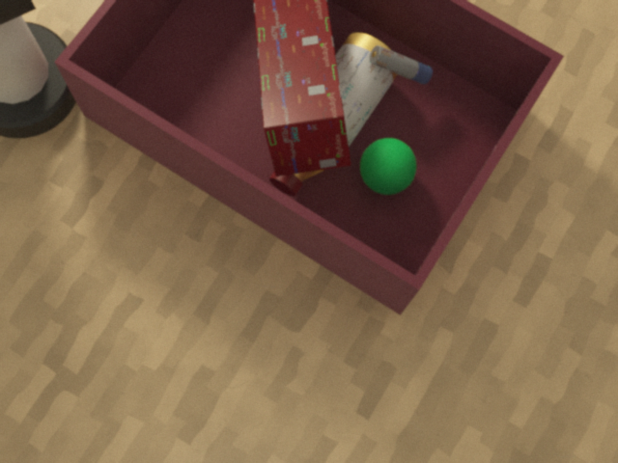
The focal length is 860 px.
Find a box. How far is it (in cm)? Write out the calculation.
Pixel: (299, 87)
Opposite edges: (261, 89), (338, 78)
Apparent size = √((338 − 261)² + (89 − 78)²) = 78 px
Real size ≈ 6.9 cm
Depth = focal length × real size / apparent size = 860 × 6.9 / 78 = 76.1 cm
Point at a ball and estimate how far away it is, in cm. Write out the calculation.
Pixel: (388, 166)
Opposite edges: (375, 191), (400, 142)
Apparent size = √((400 − 375)² + (191 − 142)²) = 55 px
Real size ≈ 5.3 cm
Depth = focal length × real size / apparent size = 860 × 5.3 / 55 = 82.9 cm
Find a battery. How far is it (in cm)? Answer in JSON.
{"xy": [400, 65], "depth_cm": 83.3}
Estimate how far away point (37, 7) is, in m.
0.916
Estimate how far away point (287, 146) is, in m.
0.751
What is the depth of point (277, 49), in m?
0.783
